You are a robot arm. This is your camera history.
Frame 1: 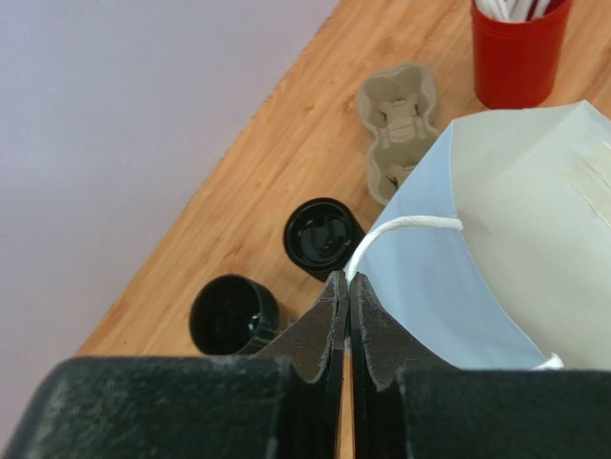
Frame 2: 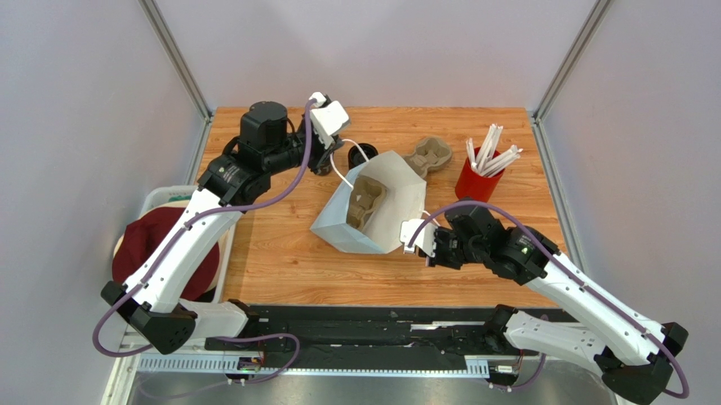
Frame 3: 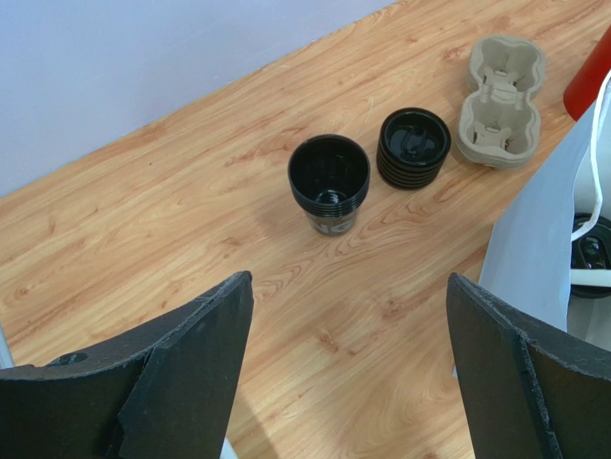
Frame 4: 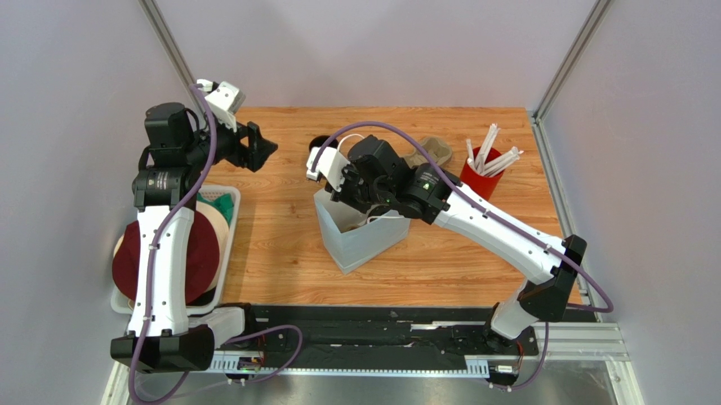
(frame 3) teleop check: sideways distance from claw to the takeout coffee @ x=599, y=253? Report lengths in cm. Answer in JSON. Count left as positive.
{"left_cm": -25.3}
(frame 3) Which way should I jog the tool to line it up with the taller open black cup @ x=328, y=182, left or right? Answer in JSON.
{"value": "left"}
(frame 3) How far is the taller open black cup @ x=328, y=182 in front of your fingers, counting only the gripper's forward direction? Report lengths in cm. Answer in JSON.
{"value_cm": 30.2}
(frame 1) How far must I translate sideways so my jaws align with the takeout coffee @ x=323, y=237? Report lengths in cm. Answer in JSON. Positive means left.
{"left_cm": 3.5}
